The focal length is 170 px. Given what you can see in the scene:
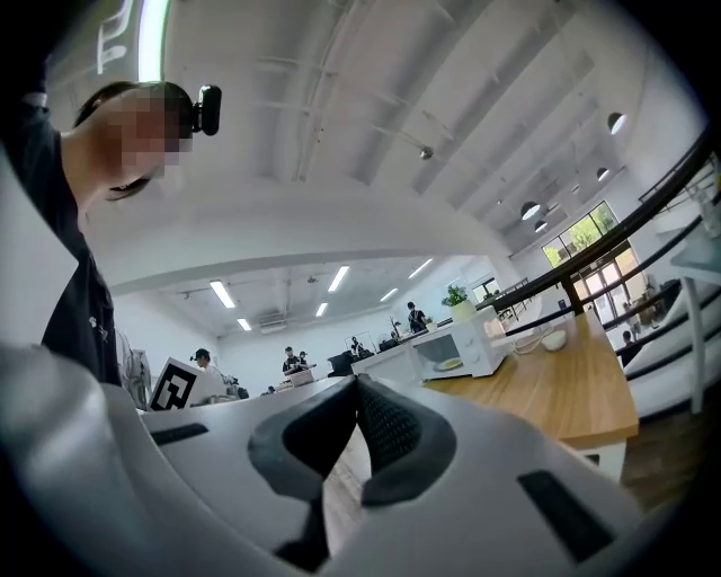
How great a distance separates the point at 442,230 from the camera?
3.099 m

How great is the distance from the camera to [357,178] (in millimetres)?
2593

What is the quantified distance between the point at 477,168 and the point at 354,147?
2.713 metres

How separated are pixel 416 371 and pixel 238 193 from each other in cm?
249.2

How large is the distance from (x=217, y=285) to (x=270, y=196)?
190.9cm

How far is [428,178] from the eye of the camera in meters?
2.922

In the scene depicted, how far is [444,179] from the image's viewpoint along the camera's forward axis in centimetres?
299.4

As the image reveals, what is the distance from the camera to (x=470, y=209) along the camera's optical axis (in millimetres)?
3794

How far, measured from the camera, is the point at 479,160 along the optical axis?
255.6 centimetres

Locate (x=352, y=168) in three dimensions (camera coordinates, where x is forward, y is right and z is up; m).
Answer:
(2.368, -0.125, 1.987)

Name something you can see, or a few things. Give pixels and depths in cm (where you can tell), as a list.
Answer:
- microwave (460, 349): 67.0 cm
- table (568, 394)

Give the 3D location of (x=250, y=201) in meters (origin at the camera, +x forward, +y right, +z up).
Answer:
(1.631, -1.256, 1.059)

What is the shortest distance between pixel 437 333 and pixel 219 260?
178.2 cm

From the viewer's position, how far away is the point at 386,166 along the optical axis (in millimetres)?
2457

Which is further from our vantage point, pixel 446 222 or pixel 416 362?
pixel 446 222

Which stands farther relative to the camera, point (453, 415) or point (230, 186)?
point (230, 186)

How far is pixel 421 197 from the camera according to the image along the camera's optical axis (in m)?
3.302

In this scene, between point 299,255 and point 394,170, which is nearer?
point 299,255
